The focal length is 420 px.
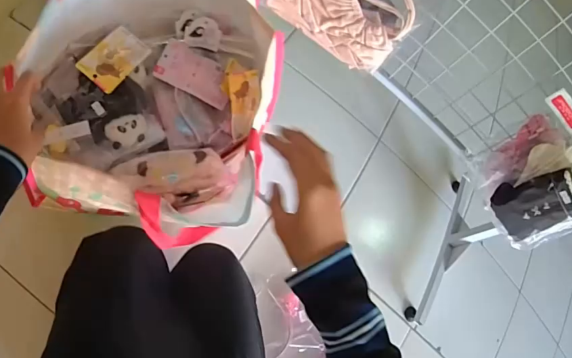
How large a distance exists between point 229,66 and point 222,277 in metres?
0.348

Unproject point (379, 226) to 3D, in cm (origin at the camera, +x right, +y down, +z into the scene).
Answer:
(20.7, 9.9, 89.6)

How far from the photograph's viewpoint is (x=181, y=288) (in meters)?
0.498

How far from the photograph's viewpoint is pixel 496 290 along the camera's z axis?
0.984 metres

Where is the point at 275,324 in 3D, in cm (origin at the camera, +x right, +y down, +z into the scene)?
(-1.1, 25.2, 70.5)

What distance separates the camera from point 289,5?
0.568 meters

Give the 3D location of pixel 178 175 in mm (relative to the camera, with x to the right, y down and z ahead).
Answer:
(-154, -6, 588)

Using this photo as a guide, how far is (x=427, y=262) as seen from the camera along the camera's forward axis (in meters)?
0.915

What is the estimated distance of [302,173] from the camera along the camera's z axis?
0.356 meters

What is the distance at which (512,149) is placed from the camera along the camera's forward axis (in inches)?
23.21

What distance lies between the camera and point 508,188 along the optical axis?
21.91 inches

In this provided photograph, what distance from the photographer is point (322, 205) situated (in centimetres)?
35.0

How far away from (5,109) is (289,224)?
27.6 cm

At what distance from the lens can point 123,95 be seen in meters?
0.589
